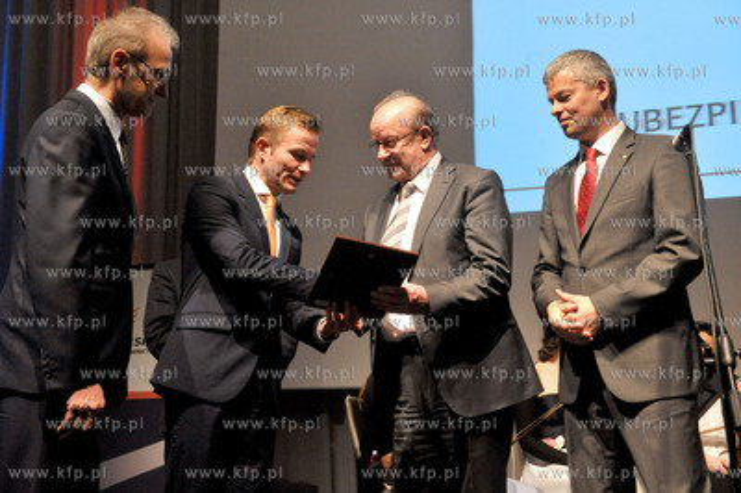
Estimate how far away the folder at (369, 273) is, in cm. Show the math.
Endpoints: (308, 303), (417, 255)
Physical span ~ 32.7 cm
Apparent span = sqrt((417 - 308)**2 + (303 - 255)**2) = 119 px
Focal length ~ 930 px
Distance from the camera = focal length * physical span / apparent span = 930 * 32.7 / 119 = 255.6 cm
